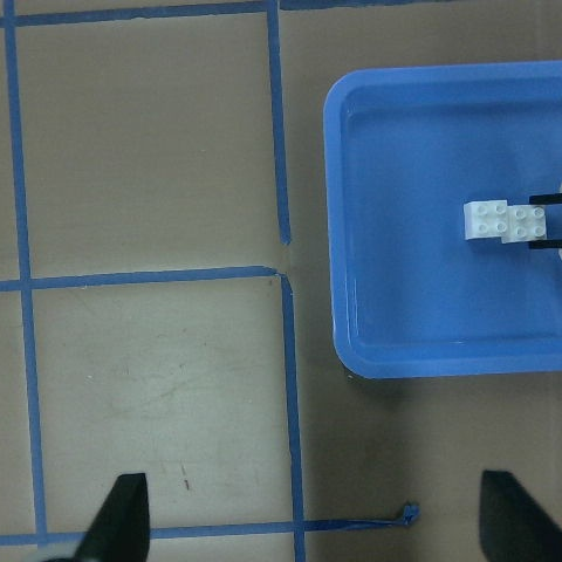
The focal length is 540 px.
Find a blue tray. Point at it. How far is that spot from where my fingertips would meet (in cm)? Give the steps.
Where the fingertips would meet: pixel (316, 477), depth ≈ 16.0 cm
Blue tray: pixel (431, 303), depth ≈ 49.7 cm
Forward = object depth − fingertip depth = 49.7 − 16.0 = 33.7 cm
Right of the fingertips ≈ 13.0 cm
Down from the fingertips ≈ -3.7 cm
Distance = √(forward² + right² + down²) = √(33.7² + 13.0² + (-3.7)²) = 36.3 cm
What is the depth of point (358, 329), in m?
0.497
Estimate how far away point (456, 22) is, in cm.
49.5
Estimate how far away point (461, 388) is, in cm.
50.2
